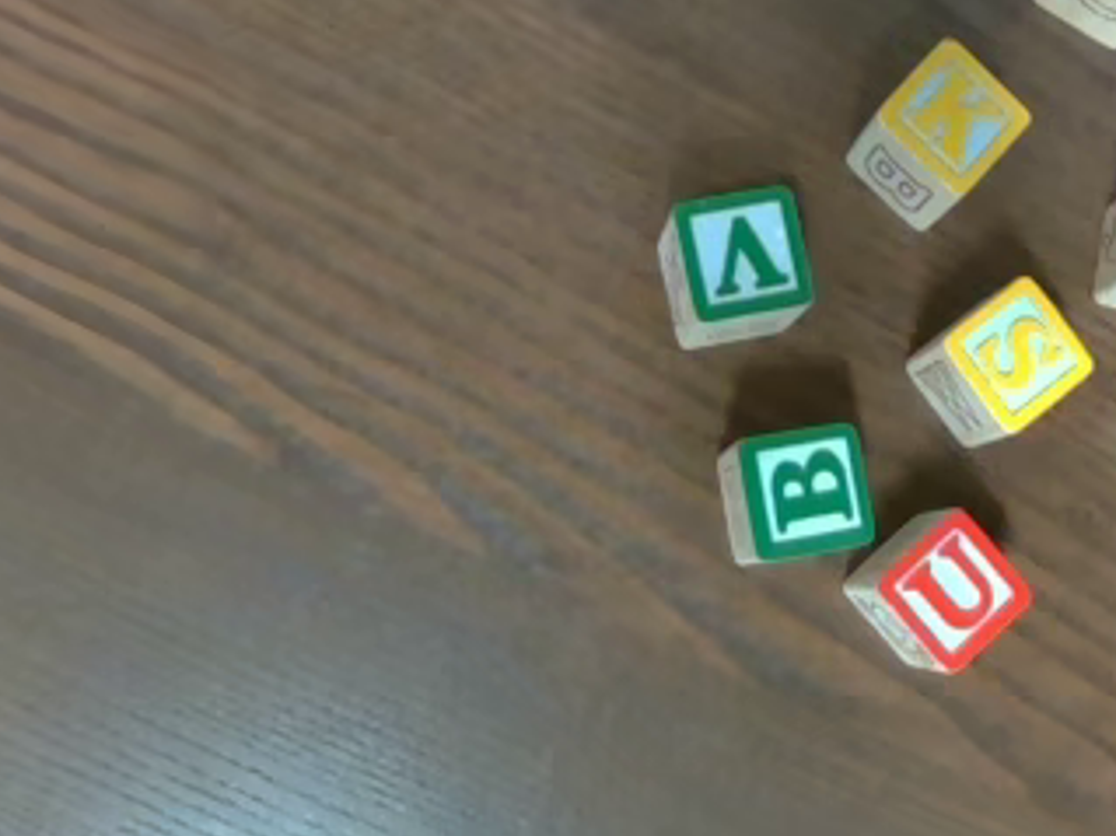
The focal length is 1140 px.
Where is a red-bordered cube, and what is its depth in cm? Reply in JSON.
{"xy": [939, 592], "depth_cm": 27.9}
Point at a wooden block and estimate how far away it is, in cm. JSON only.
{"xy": [949, 124], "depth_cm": 28.5}
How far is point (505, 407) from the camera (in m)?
0.30
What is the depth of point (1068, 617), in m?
0.32
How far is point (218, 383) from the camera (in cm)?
28.9
